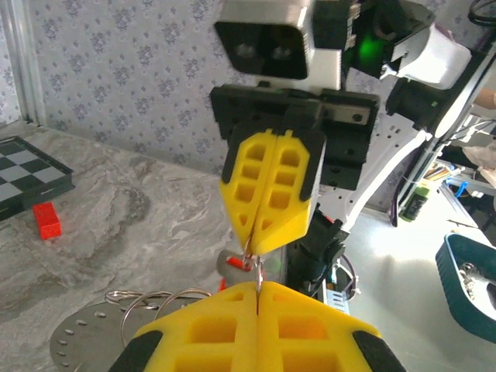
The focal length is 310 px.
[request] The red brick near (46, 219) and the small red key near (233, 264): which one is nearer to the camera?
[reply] the small red key
